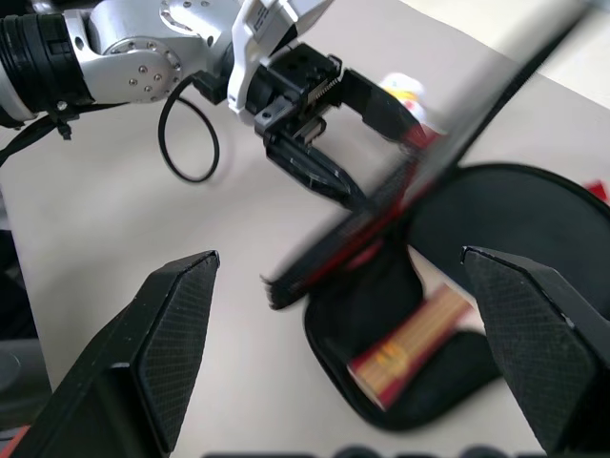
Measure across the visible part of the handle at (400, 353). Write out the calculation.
Actual span: about 10.1 cm
Edge pixels: (363, 391), (461, 293)
Span in pixels = sqrt((461 - 363)^2 + (391 - 293)^2) = 139 px
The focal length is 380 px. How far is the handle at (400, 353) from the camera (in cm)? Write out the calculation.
Distance = focal length * actual span / span in pixels = 380 * 10.1 / 139 = 27.6 cm
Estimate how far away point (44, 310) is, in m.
0.311
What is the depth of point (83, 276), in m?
0.329
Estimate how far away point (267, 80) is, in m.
0.239
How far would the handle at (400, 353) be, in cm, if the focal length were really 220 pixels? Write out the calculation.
Distance = focal length * actual span / span in pixels = 220 * 10.1 / 139 = 16.0 cm
